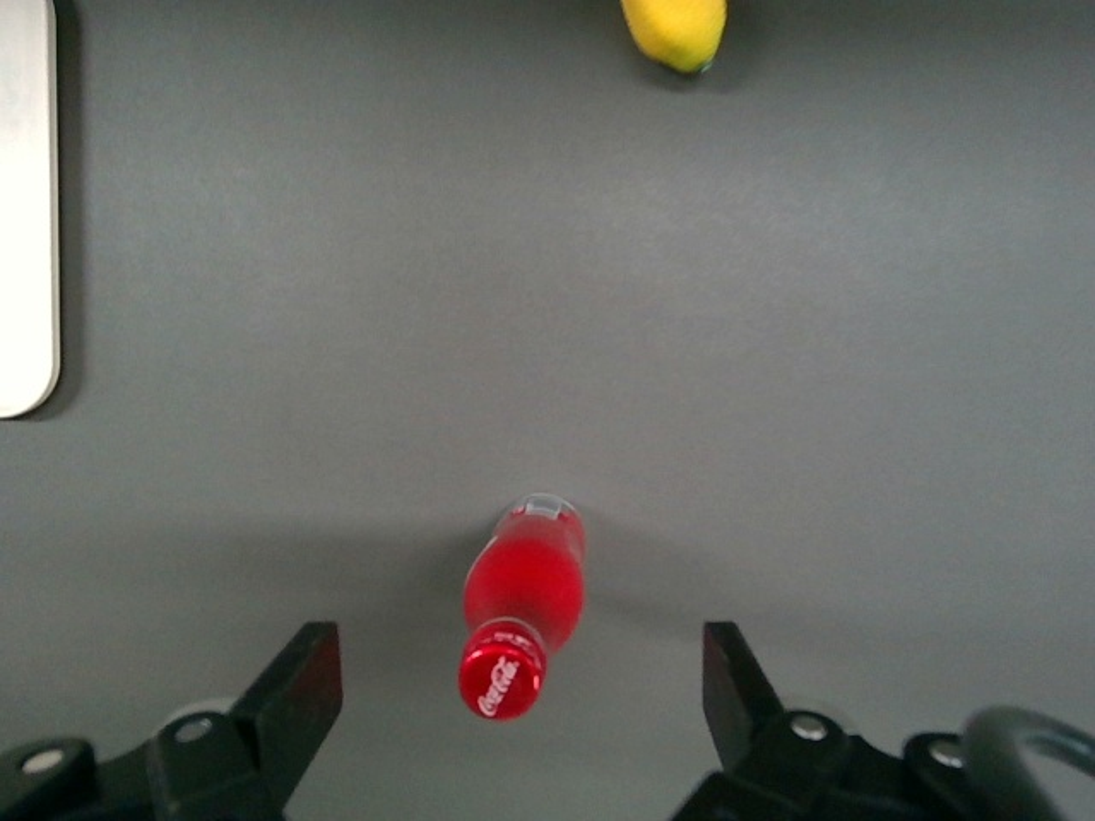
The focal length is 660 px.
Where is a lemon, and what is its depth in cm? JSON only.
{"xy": [674, 29], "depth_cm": 33.4}
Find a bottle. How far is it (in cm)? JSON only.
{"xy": [519, 602], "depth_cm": 23.5}
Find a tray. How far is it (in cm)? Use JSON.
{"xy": [26, 207], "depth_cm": 38.8}
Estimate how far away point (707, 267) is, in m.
0.381
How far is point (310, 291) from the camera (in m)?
0.388
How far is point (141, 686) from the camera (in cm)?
40.5
